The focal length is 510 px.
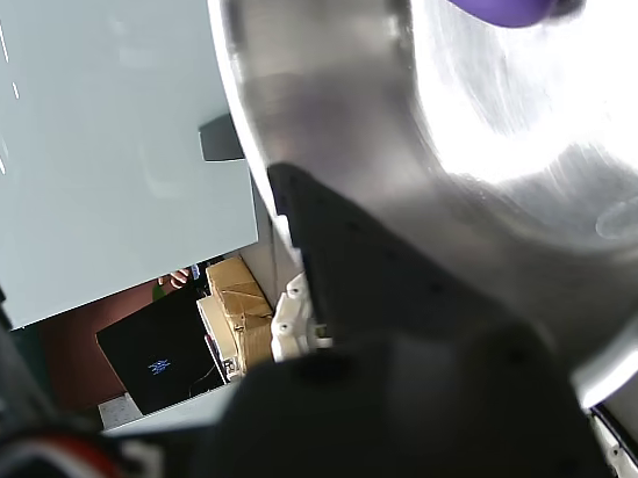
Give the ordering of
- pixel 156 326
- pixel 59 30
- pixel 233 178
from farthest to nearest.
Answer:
pixel 156 326, pixel 233 178, pixel 59 30

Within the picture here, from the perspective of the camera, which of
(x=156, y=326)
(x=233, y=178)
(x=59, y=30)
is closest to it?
(x=59, y=30)

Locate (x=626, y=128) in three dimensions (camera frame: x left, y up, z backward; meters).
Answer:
(-0.119, 0.042, -0.157)

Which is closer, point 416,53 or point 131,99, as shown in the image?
point 416,53

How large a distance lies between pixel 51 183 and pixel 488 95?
0.42m

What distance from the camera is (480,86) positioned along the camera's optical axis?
0.21 m

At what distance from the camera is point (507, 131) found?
20.6cm

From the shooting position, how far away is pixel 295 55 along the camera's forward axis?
0.22 metres

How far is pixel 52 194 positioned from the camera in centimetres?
45.3

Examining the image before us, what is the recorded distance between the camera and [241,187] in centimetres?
53.9

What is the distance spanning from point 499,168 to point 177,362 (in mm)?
1239

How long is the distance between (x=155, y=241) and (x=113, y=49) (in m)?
0.22

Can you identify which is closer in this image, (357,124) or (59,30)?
(357,124)

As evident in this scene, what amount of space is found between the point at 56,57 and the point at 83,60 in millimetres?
27

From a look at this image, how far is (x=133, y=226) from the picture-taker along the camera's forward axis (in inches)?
20.14

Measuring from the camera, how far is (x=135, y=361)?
125.1cm

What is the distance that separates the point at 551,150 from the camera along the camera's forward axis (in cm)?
19.1

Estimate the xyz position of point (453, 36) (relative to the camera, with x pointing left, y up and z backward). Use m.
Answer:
(-0.063, 0.093, -0.208)

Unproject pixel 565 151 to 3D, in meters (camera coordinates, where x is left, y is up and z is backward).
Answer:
(-0.103, 0.036, -0.185)

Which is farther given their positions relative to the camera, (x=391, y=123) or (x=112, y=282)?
(x=112, y=282)

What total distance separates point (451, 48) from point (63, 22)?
349 mm

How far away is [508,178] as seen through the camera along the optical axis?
0.21 m

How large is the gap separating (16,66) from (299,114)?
0.32 metres
